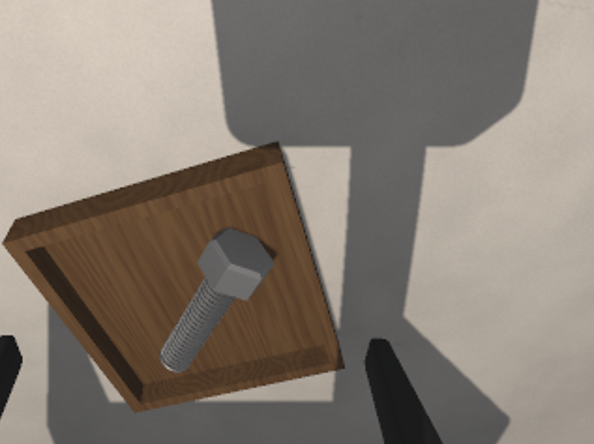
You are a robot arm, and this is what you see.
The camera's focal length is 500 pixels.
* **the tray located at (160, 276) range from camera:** 16 cm
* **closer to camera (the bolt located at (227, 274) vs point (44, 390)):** the bolt located at (227, 274)
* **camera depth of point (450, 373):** 22 cm
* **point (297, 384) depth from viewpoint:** 21 cm
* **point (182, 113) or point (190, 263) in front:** point (182, 113)
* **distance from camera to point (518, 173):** 16 cm
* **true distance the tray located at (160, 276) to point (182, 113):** 6 cm
